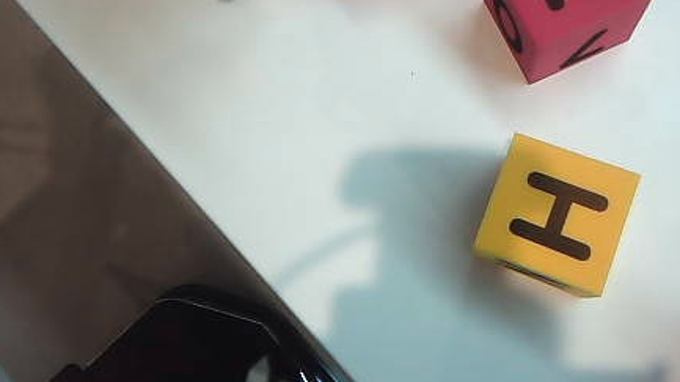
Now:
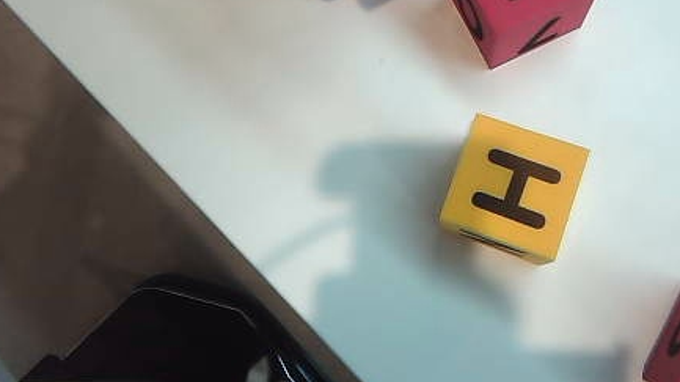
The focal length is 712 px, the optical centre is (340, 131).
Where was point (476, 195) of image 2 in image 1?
[514, 222]
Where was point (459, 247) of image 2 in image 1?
[495, 276]
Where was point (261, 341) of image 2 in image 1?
[284, 355]
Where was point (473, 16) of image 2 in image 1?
[512, 27]
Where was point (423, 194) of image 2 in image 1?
[455, 216]
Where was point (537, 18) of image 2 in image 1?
[583, 30]
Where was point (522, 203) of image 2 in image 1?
[565, 232]
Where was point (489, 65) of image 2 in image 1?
[528, 79]
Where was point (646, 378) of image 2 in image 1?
out of view
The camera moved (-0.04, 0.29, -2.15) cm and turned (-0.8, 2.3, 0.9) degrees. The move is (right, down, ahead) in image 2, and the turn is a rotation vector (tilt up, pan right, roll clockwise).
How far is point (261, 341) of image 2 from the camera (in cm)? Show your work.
Same point in image 1: (284, 355)
Lens distortion: small
With the camera's turn undone = (284, 355) rotated by (0.8, -2.3, -0.9) degrees = (259, 346)
Shift in y = 346 − 341 = 5 px, too small to triangulate
Depth by eye ≈ 105.1 cm
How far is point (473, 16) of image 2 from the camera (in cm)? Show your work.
Same point in image 1: (512, 27)
Lens distortion: small
With the camera's turn undone = (512, 27) rotated by (0.8, -2.3, -0.9) degrees = (481, 15)
Shift in x = 481 − 473 = 8 px, too small to triangulate
Depth by eye ≈ 34.5 cm
